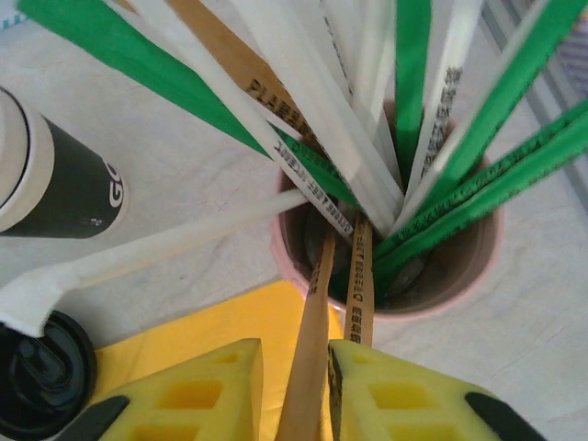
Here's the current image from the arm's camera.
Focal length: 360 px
- point (x=505, y=384) rearward offset from the brown stir stick at (x=309, y=368) (m): 0.15
- distance from point (x=16, y=20) to the brown stir stick at (x=309, y=368) (m): 0.44
- nearer to lens (point (x=165, y=307) / point (x=16, y=20)): point (x=165, y=307)
- estimated 3D distance, point (x=82, y=296) to point (x=285, y=198) (m): 0.22
- distance point (x=505, y=384) to point (x=37, y=186) (m): 0.30
- point (x=524, y=184) camera distance (m): 0.13
